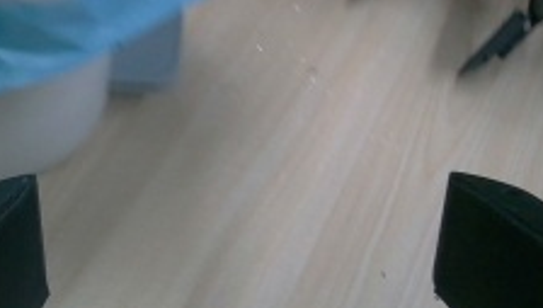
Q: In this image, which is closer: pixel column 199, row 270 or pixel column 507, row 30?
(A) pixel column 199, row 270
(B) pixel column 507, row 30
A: A
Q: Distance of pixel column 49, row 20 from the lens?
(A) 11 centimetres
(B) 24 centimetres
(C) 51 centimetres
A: A
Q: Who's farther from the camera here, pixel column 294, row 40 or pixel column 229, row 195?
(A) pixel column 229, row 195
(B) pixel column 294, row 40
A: B
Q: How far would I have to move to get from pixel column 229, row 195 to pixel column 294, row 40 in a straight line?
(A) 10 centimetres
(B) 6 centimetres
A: A
